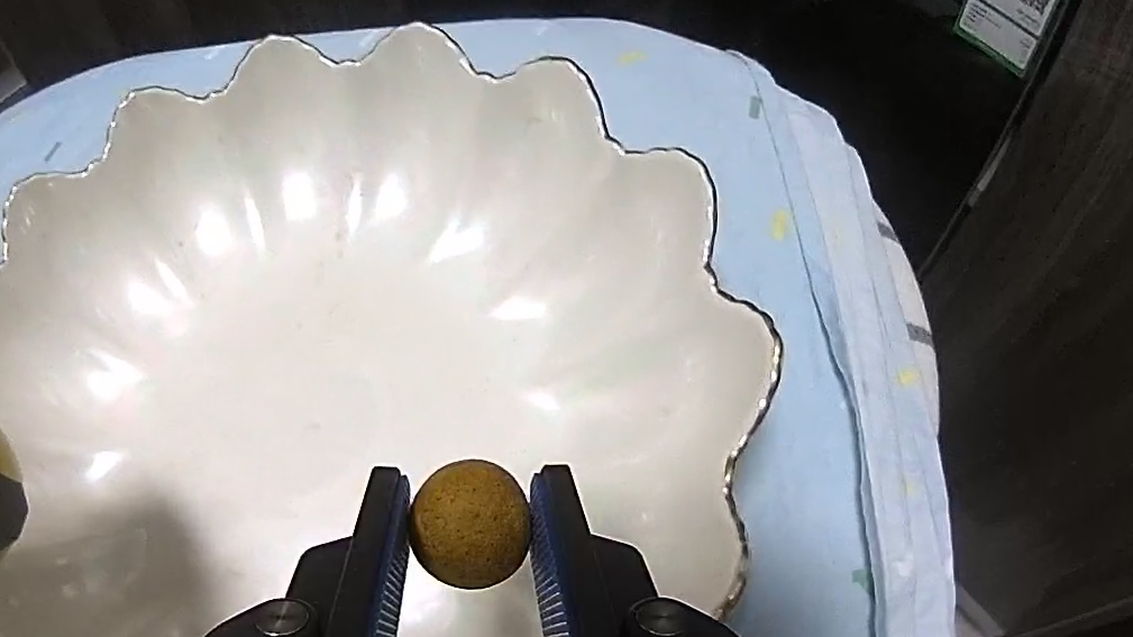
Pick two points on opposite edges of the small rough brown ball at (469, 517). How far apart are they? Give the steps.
True size ≈ 2.2 cm
Edges: (469, 458), (469, 590)
Size in the image = 590 - 458 = 132 px
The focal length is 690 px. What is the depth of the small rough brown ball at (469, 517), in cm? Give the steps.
Depth = focal length · true size / size in the image = 690 · 2.2 / 132 = 11.5 cm
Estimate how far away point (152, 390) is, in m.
0.254
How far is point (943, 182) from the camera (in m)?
0.324
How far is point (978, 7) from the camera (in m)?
0.243
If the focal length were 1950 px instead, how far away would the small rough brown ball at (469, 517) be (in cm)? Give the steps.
Depth = focal length · true size / size in the image = 1950 · 2.2 / 132 = 32.5 cm
